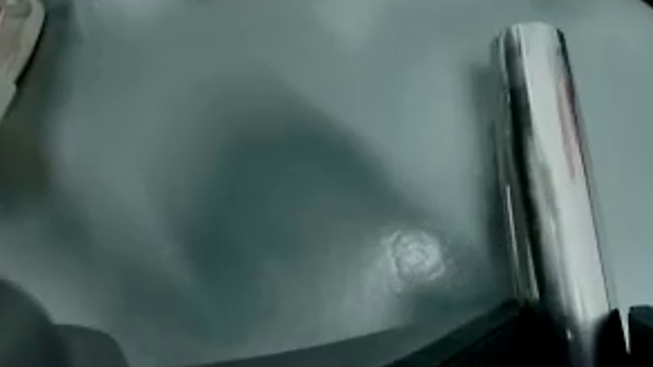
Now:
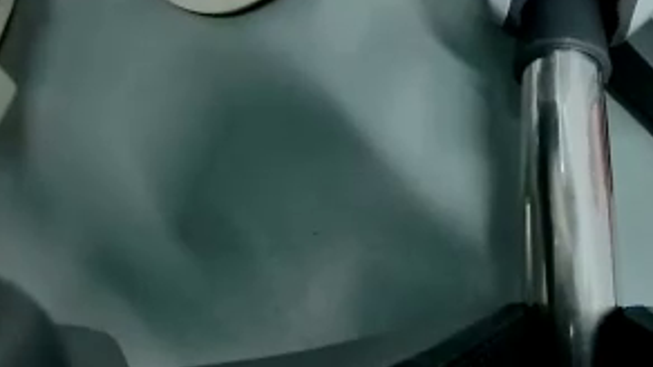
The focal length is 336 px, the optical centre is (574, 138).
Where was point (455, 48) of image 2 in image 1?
out of view
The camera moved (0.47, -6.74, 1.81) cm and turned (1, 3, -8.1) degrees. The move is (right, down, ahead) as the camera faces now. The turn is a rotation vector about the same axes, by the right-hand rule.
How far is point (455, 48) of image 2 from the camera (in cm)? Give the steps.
Same point in image 1: out of view, so can't triangulate
Estimated depth: about 18.3 cm
